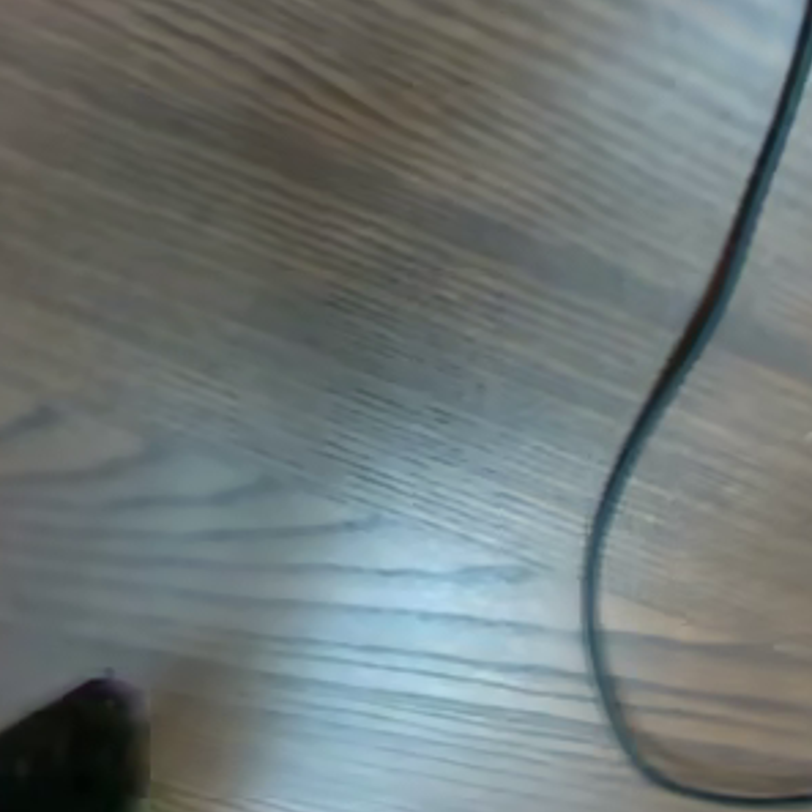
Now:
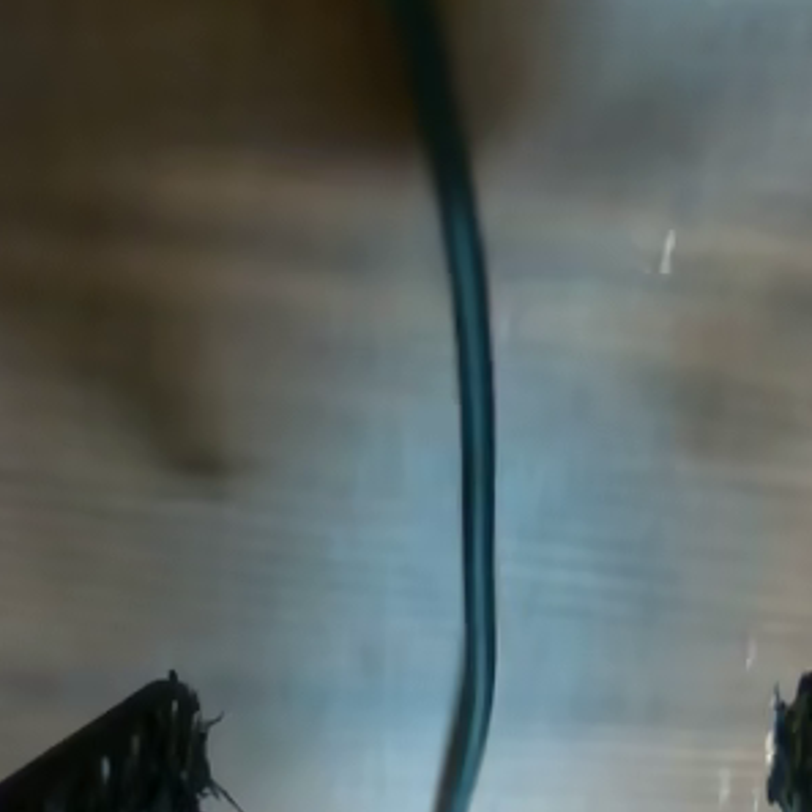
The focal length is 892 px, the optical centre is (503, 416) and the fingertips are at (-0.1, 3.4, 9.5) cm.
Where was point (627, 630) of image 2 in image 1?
[806, 295]
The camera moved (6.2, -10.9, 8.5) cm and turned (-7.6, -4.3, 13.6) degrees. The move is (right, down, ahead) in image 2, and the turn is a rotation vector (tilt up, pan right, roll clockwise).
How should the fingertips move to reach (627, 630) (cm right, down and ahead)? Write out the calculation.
Same point in image 1: (806, 295)
Lens distortion: small
With the camera's turn undone = (806, 295) rotated by (7.6, 4.3, -13.6) degrees = (840, 86)
Shift in y = 86 − 630 = -544 px
Pixels from centre = 86 − 416 = -330 px
Depth = (focal length × move down − pixels from centre × move ahead) / shift = (892 × (-10.9) − (-330) × 8.5) / (-544) = (-9722.8 − (-2805)) / (-544) = -6917.8 / (-544) = 12.7 cm
Right of the camera = (x − centre x) × depth / focal length = (627 − 503) × 12.7 / 892 = 1.8 cm
Down from the camera = (y − centre y) × depth / focal length = (630 − 416) × 12.7 / 892 = 3.0 cm
Offset = (right, down, depth) − fingertips = (1.8, 3.0, 12.7) − (-0.1, 3.4, 9.5) = (1.9, -0.4, 3.2) cm
Between the fingers? no
